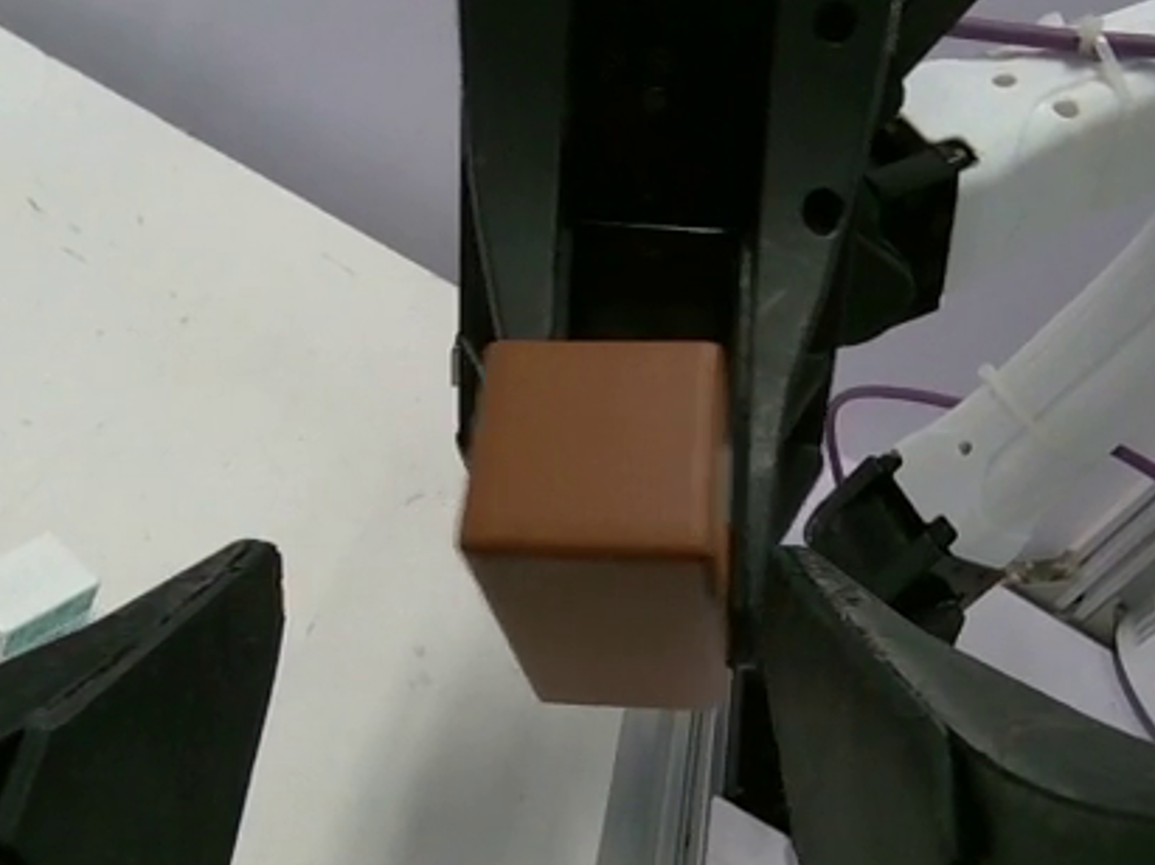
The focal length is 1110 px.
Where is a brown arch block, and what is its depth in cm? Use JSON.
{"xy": [597, 509], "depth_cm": 12.6}
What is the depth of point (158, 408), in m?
0.547
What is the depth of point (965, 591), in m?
0.523
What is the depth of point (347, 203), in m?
0.829
